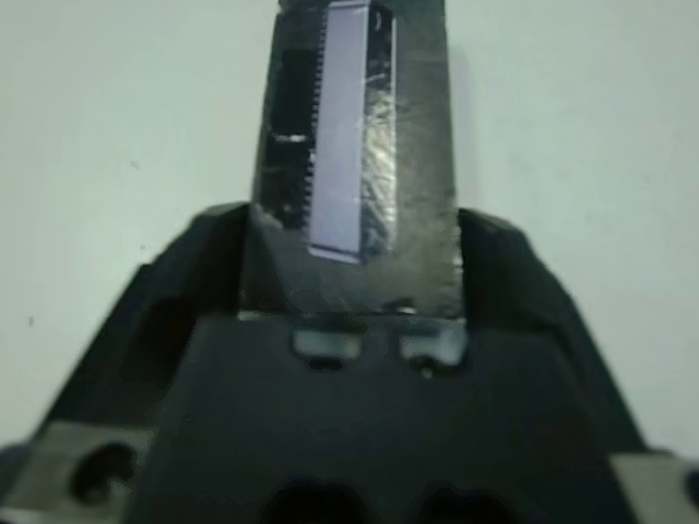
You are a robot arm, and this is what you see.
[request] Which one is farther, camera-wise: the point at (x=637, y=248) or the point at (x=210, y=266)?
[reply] The point at (x=637, y=248) lies farther out.
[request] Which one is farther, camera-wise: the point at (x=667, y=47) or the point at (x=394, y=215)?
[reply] The point at (x=667, y=47) lies farther out.
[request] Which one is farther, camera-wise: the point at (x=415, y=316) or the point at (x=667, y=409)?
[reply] The point at (x=667, y=409) lies farther out.
